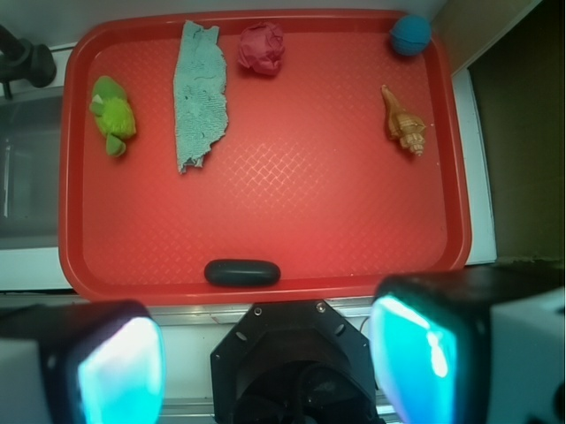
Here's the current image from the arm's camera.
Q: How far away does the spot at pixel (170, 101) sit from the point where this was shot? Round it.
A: 31cm
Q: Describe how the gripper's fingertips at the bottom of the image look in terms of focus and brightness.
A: Blurry and brightly glowing
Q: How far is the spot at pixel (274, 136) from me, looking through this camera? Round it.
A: 30cm
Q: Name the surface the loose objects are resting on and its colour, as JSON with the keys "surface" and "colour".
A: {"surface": "tray", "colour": "red"}
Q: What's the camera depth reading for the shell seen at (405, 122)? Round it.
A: 28cm
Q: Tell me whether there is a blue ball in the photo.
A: Yes, there is.
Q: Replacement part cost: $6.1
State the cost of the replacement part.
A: $6.1
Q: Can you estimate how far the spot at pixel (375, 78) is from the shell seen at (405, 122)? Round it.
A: 7cm
